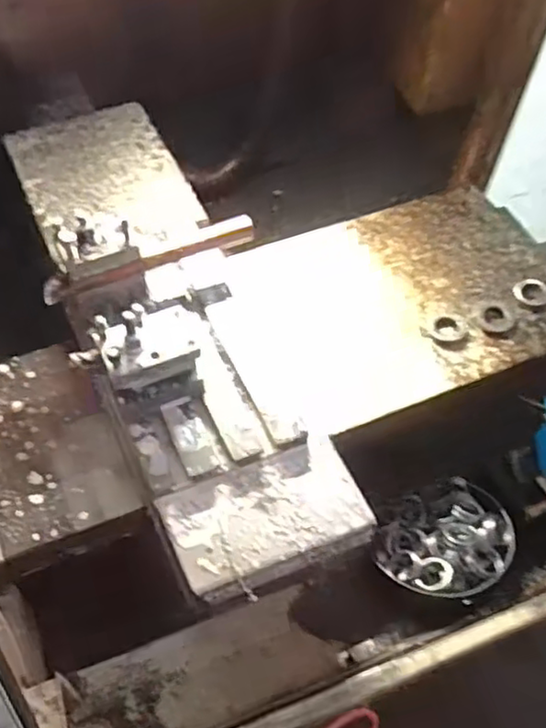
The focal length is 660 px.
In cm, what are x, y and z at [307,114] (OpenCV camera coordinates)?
(5.9, -43.4, 134.3)

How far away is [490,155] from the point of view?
1.208m

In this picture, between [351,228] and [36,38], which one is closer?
[351,228]

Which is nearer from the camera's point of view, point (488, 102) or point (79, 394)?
point (79, 394)

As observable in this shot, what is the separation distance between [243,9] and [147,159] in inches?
17.04

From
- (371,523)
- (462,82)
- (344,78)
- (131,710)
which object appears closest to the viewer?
(371,523)

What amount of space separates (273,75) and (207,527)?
0.930 metres

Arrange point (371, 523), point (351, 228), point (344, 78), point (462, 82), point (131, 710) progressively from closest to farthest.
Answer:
point (371, 523) → point (131, 710) → point (351, 228) → point (462, 82) → point (344, 78)

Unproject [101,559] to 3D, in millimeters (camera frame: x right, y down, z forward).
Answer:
(-301, 342, 1106)

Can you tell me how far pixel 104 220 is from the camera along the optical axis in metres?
0.764

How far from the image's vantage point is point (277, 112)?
1341 mm

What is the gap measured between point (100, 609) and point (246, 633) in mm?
356

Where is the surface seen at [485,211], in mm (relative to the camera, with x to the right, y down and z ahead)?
(310, -210, 1066)

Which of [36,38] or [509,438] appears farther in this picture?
[36,38]

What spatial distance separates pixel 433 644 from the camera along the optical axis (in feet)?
2.507

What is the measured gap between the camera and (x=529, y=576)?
912 millimetres

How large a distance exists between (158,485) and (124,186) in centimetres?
44.3

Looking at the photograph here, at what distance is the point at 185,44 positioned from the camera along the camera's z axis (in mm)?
1273

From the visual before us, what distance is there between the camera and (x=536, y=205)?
261.1cm

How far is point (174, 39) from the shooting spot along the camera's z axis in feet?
4.149

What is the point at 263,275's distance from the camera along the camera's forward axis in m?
1.001

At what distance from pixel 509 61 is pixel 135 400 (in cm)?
78.2

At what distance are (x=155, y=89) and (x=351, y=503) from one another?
0.907 m
